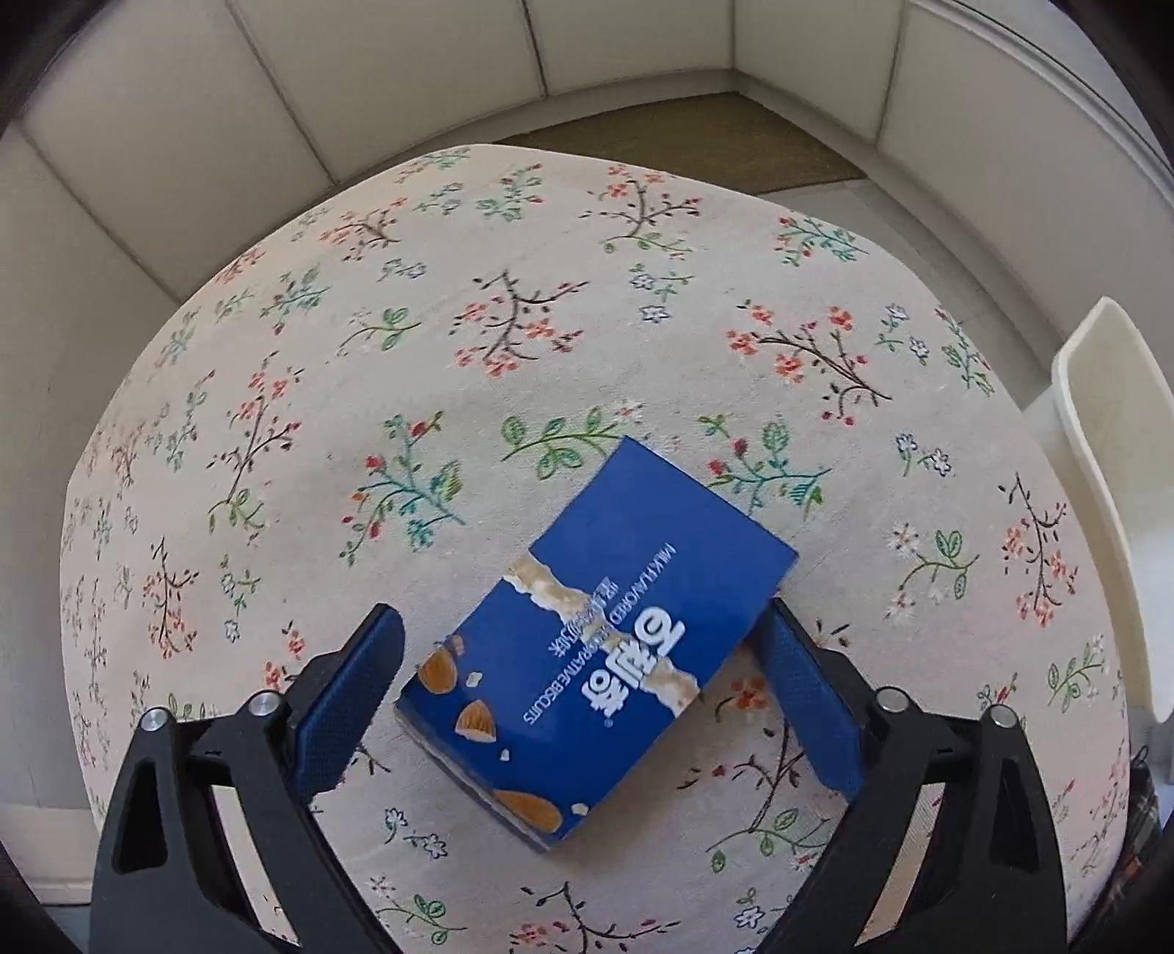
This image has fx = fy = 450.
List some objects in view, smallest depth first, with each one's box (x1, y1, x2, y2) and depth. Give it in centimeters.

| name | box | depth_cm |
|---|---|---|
| blue biscuit box | [397, 438, 796, 847] | 10.0 |
| brown floor mat | [503, 92, 866, 194] | 58.3 |

